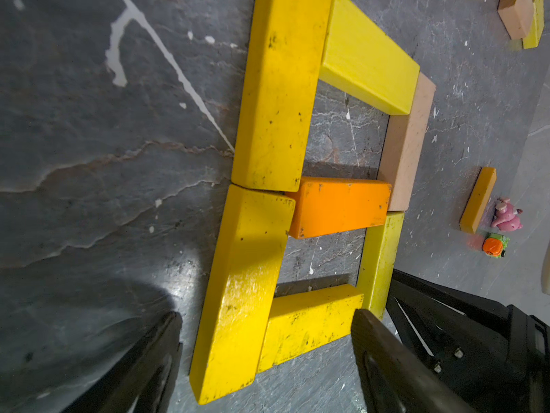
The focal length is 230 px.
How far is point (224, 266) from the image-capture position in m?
0.096

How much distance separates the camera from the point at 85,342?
0.265 feet

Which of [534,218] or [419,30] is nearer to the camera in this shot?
[419,30]

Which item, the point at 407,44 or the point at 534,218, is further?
the point at 534,218

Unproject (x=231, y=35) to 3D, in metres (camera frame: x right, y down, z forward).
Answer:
(-0.017, -0.062, 0.087)

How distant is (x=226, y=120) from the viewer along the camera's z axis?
9.3 centimetres

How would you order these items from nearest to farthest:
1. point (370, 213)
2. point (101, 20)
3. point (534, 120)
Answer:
point (101, 20) → point (370, 213) → point (534, 120)

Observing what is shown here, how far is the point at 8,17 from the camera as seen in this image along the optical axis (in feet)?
0.174

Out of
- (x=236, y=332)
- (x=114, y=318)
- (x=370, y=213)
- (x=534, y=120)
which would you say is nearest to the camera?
(x=114, y=318)

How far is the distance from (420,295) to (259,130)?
0.167 meters

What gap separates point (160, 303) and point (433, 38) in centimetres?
24.9

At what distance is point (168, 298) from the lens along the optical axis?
0.096 m

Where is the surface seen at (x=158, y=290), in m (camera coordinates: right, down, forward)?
(-0.047, 0.032, 0.093)

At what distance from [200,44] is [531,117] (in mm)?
717

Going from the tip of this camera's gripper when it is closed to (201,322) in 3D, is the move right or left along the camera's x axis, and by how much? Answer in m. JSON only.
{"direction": "left", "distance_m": 0.030}

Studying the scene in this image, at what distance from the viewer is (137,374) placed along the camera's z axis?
6.7 cm

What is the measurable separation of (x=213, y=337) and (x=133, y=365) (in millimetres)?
35

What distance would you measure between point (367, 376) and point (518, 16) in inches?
15.22

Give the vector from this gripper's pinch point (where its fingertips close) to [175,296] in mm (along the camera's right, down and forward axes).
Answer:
(-39, -11, 1)

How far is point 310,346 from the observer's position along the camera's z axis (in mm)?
143

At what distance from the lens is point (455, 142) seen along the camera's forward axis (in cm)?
25.9

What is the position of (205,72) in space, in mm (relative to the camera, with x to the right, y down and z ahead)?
(-26, -47, 84)

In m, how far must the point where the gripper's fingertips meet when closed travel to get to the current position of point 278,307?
0.033

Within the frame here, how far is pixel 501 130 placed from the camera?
14.61 inches

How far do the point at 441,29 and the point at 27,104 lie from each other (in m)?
0.260

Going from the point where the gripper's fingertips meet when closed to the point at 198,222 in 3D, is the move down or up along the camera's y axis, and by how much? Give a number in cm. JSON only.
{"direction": "up", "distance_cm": 4.1}
